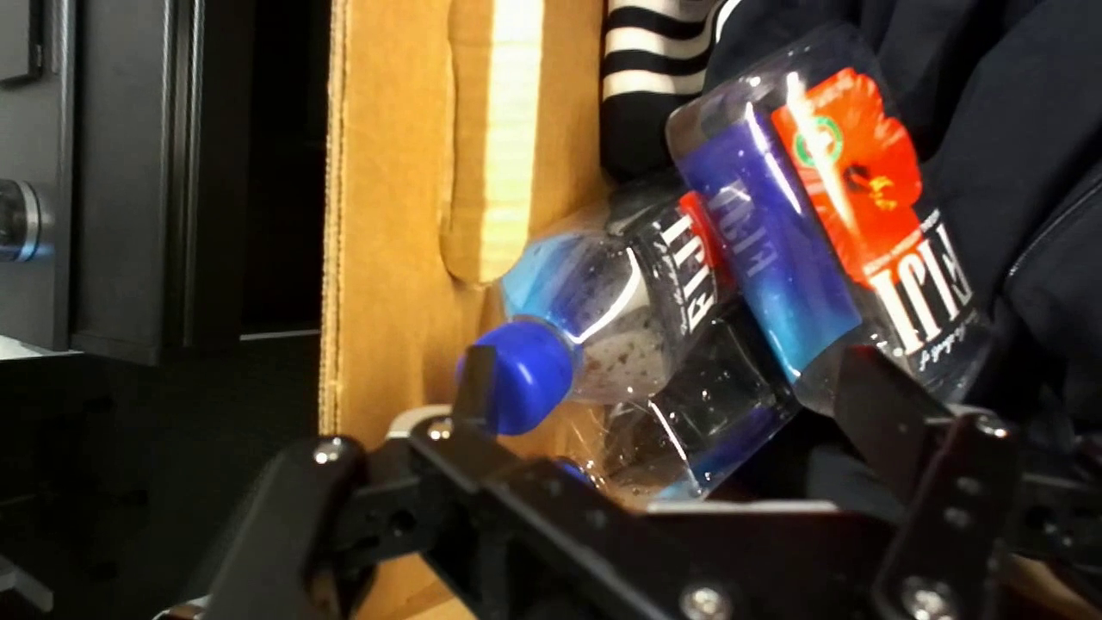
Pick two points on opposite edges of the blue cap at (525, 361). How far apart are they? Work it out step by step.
True size ≈ 3.1 cm
Opposite edges: (521, 321), (533, 428)
Size in the image = sqrt((533 - 521)^2 + (428 - 321)^2) = 108 px
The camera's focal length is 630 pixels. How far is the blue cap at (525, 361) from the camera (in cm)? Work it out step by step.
Depth = focal length * true size / size in the image = 630 * 3.1 / 108 = 18.1 cm
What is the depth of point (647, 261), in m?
0.209
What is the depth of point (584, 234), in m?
0.212
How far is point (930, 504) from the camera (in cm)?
9.0
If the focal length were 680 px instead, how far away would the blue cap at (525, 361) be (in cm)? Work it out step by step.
Depth = focal length * true size / size in the image = 680 * 3.1 / 108 = 19.5 cm
